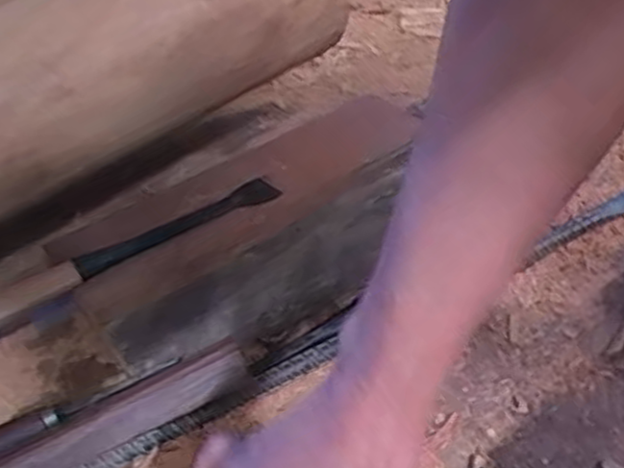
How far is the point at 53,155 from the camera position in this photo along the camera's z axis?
0.754m

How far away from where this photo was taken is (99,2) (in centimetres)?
74.5

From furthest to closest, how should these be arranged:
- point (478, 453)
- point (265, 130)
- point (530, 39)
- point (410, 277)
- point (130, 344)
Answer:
point (265, 130) → point (130, 344) → point (478, 453) → point (410, 277) → point (530, 39)

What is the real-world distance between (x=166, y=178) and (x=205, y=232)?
256 mm

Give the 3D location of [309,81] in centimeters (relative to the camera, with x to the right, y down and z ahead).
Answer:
(-0.4, -24.1, 119.9)

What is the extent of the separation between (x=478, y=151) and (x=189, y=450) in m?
0.497

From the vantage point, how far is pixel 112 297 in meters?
0.746

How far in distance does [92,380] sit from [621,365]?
526 millimetres

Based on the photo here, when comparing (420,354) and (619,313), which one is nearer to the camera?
(420,354)

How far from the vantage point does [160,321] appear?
73.4 centimetres

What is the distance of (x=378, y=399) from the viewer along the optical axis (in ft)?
1.045

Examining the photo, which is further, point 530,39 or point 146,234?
point 146,234

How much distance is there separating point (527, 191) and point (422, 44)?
1.043 m

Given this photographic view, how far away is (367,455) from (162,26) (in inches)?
23.12

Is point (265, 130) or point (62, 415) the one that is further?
point (265, 130)

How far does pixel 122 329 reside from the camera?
0.721 metres

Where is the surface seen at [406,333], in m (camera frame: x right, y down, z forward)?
(0.039, 0.042, 0.312)

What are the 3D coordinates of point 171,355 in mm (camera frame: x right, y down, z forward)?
(-137, 119, 738)

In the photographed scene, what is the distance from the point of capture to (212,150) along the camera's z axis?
3.509 feet

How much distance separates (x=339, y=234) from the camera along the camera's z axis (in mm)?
808

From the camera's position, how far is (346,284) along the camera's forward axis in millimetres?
794

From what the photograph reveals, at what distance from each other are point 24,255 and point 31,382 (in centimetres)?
18.9

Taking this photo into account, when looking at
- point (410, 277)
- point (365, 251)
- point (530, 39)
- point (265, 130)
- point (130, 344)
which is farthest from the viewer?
point (265, 130)
